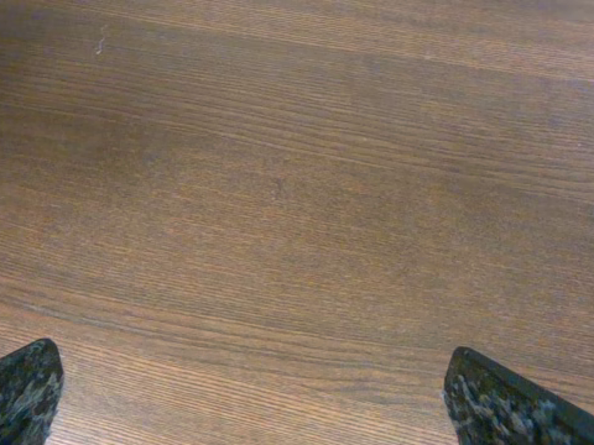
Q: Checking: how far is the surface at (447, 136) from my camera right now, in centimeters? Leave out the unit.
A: 32.9
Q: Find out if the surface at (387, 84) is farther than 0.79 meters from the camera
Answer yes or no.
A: no
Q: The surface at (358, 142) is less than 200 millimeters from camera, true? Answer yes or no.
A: no
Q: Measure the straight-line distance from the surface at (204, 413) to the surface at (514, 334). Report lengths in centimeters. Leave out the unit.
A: 21.6
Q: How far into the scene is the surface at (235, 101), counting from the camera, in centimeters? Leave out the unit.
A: 33.5
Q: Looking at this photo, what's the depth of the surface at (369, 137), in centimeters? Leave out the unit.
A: 32.8
